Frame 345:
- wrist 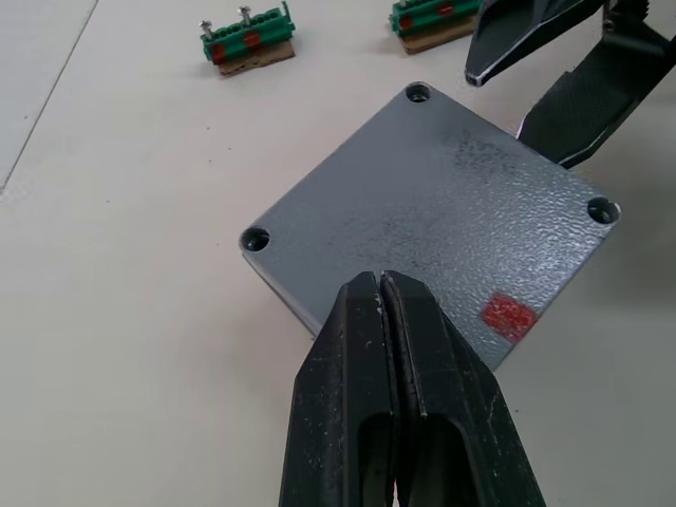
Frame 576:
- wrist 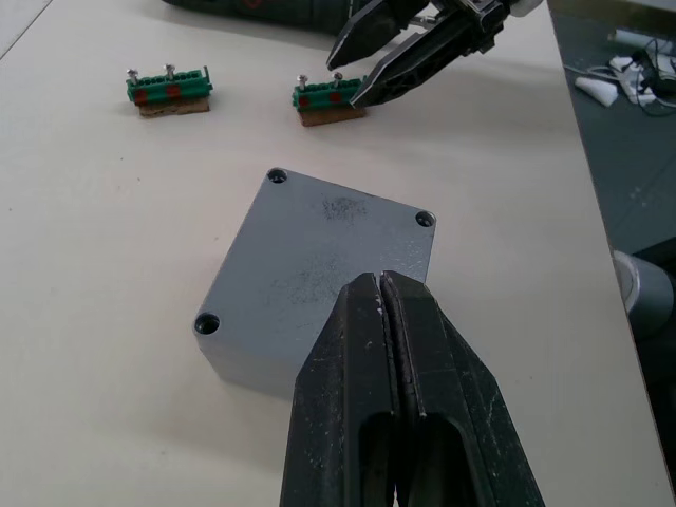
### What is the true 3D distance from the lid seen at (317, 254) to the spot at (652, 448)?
about 18.6 cm

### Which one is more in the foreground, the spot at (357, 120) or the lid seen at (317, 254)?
the lid seen at (317, 254)

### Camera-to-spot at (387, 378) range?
about 6.1 cm

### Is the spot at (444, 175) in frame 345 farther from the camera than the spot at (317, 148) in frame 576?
no

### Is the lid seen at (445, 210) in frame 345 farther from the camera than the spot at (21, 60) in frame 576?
no

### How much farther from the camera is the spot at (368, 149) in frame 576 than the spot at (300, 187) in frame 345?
14.1 cm

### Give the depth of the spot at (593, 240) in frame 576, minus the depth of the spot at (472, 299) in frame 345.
15.0 cm

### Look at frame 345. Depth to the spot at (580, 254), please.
about 10.3 cm

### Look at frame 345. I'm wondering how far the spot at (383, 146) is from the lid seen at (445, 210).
about 2.8 cm

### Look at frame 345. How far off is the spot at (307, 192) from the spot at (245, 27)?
about 13.8 cm

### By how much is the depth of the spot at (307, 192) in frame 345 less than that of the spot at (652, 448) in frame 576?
7.3 cm

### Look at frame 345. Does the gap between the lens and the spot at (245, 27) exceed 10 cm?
yes

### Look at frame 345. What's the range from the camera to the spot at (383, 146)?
about 12.5 cm

